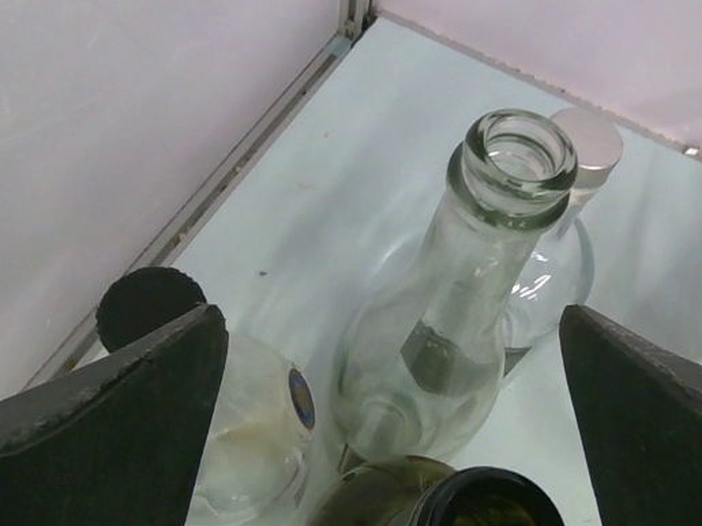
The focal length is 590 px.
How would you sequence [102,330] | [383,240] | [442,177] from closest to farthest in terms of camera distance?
[102,330] → [383,240] → [442,177]

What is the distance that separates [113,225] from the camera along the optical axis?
445mm

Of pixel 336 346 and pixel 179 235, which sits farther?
pixel 179 235

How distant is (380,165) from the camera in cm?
51.2

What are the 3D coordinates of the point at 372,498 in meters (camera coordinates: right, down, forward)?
(0.007, 0.076, 0.190)

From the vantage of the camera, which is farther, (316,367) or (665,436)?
(316,367)

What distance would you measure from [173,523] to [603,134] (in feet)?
0.672

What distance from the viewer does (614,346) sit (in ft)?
0.358

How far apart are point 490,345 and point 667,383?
126 millimetres

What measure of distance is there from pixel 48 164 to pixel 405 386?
25.9cm

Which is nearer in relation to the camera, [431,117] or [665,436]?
[665,436]

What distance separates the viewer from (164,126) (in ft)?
1.447

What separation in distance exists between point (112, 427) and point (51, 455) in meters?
0.016

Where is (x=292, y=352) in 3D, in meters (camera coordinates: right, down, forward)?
(-0.040, 0.063, 0.422)

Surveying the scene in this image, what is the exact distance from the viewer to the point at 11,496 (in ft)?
0.236

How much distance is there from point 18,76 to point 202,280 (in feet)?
0.603

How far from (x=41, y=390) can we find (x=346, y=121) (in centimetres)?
46.4

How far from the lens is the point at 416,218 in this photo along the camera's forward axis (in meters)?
0.486

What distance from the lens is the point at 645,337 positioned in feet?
1.470

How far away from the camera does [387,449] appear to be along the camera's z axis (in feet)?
0.888

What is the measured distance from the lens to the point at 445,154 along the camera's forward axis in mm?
524

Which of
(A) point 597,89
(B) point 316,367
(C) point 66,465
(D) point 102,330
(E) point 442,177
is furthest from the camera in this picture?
(A) point 597,89

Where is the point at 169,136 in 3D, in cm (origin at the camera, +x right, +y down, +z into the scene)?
(-13.7, -9.6, 45.5)
